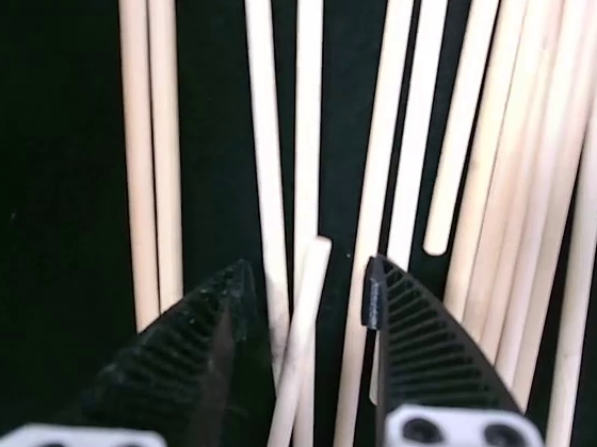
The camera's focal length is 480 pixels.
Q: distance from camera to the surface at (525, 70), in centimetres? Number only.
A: 12.5
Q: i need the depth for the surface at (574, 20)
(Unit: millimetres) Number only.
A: 122
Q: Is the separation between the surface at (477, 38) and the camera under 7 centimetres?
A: no
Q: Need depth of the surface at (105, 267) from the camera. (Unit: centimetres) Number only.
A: 13.6
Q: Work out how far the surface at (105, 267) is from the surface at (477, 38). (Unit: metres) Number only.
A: 0.118
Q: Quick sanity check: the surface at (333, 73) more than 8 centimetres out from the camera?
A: yes
